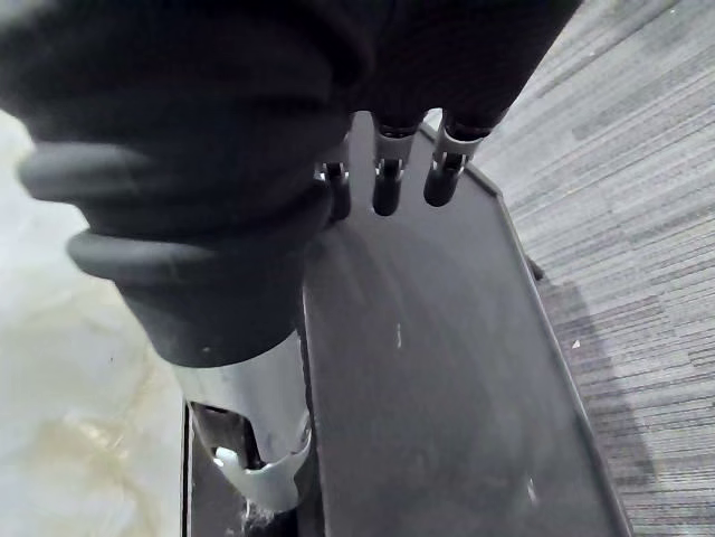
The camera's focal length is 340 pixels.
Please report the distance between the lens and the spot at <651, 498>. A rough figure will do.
~472 millimetres
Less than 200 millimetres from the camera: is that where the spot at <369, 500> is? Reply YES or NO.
YES
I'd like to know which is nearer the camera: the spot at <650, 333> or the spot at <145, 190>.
the spot at <145, 190>
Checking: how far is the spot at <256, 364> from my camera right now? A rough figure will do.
~62 millimetres
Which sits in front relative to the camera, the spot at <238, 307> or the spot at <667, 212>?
the spot at <238, 307>
